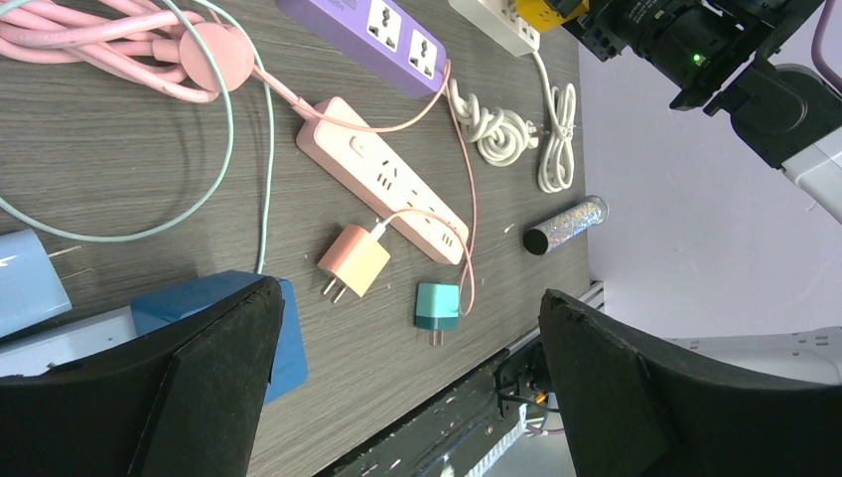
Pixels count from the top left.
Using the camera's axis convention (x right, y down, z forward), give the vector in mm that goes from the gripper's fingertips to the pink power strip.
[-50, -84, 179]
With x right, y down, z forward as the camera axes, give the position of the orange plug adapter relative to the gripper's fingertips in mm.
[-47, -4, 180]
